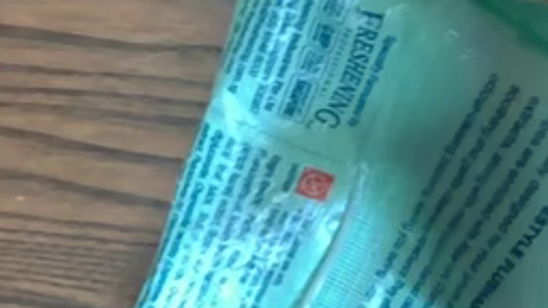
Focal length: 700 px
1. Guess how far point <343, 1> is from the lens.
0.109 metres
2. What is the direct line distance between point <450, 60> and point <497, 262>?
0.034 metres
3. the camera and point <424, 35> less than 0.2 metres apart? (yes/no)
yes
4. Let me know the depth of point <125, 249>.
0.149 metres
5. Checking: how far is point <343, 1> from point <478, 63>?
0.023 metres
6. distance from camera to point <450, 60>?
0.107 metres
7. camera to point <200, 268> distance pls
0.126 metres
